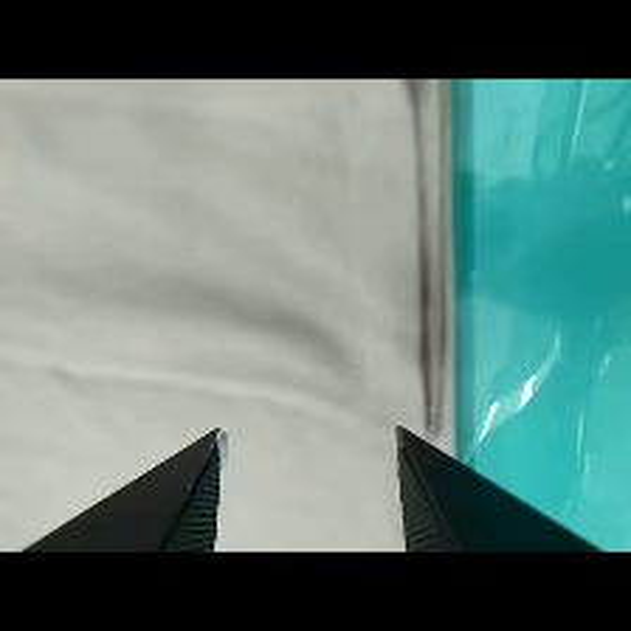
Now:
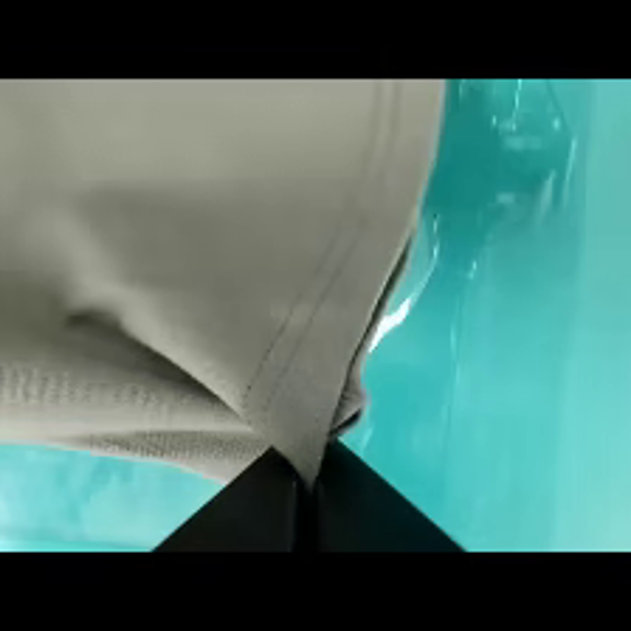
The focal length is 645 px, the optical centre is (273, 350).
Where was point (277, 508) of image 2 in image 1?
on the gripper
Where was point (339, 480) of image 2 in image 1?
on the gripper
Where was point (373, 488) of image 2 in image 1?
on the gripper
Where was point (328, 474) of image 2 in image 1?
on the gripper
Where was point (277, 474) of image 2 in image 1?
on the gripper
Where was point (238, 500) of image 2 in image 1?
on the gripper
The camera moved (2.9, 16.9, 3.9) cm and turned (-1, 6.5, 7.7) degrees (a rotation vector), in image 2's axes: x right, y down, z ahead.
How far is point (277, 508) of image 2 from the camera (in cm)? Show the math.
Match in image 1: it moves with the camera, so can't triangulate
Depth by eye ≈ 12.0 cm
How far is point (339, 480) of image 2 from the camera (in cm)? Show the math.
Match in image 1: it moves with the camera, so can't triangulate
Depth by eye ≈ 13.1 cm
